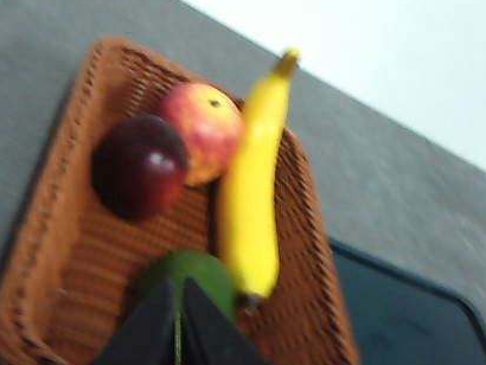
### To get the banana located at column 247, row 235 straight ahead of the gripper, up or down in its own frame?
Down.

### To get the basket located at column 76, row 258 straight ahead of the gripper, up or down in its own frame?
Down.

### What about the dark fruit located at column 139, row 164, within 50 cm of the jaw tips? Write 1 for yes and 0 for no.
1

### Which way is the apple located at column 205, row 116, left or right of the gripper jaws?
Right.

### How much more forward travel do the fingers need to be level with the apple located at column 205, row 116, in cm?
Approx. 25.8 cm.

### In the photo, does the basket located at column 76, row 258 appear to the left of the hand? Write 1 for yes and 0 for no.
1

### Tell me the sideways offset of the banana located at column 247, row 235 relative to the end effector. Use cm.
4.4 cm right.

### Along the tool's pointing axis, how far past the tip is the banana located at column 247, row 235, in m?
Approx. 0.212 m.

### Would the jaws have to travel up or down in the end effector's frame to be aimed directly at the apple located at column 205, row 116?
Down.

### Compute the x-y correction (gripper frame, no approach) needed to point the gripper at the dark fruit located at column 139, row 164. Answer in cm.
2.5 cm left / 4.3 cm down.

